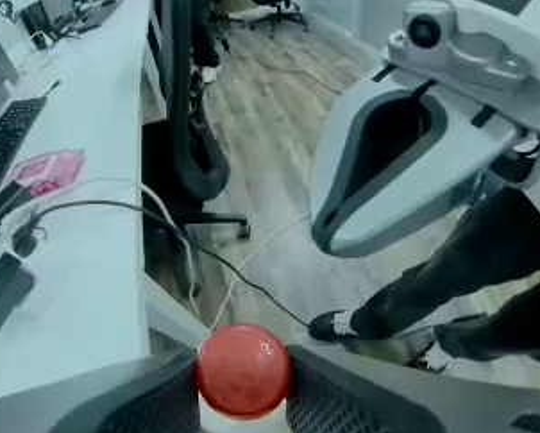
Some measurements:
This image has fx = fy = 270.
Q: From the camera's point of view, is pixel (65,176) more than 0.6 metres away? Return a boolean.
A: false
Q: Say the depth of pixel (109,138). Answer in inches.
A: It's about 18.4 inches away.
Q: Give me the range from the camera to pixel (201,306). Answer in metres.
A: Around 1.029 metres.
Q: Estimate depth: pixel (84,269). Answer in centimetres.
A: 30.8 centimetres.
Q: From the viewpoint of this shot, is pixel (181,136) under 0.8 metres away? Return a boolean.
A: true
